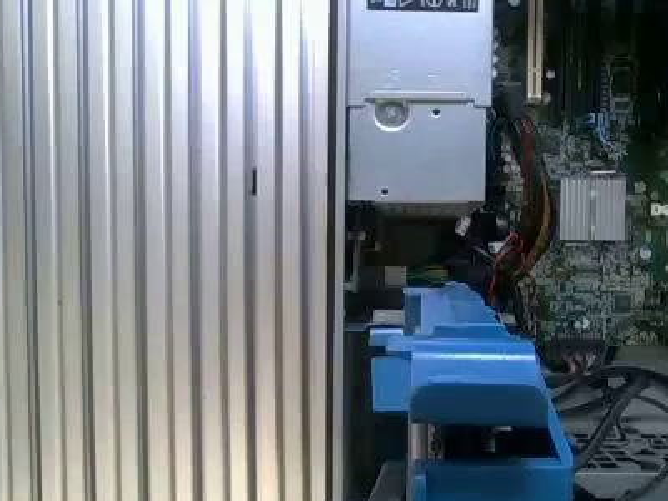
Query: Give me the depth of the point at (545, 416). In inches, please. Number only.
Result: 4
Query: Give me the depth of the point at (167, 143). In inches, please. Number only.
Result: 19
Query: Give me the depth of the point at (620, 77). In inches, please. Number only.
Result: 17
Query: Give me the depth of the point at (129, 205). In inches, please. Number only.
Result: 19
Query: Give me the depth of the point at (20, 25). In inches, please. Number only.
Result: 19
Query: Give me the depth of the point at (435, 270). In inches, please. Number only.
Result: 15
